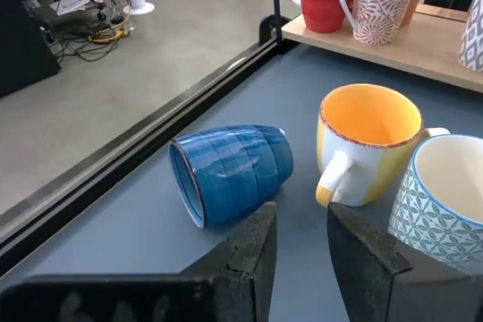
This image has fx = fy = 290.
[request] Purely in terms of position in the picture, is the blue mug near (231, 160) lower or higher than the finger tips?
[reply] higher
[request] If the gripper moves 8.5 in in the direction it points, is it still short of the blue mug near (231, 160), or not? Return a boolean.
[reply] false
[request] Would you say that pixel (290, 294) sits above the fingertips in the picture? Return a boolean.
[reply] false
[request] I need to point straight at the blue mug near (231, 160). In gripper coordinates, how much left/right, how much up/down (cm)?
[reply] 4.8 cm to the left / 2.4 cm down
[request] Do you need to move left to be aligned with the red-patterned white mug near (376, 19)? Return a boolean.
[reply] false
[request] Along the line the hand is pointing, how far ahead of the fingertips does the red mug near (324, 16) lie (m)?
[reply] 0.416 m
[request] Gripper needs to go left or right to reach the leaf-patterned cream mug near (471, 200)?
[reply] right
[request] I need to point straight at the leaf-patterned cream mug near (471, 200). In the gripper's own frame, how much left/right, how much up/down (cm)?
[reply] 15.2 cm to the right / 5.5 cm down
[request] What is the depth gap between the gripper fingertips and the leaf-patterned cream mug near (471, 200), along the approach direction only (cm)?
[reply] 11.8 cm
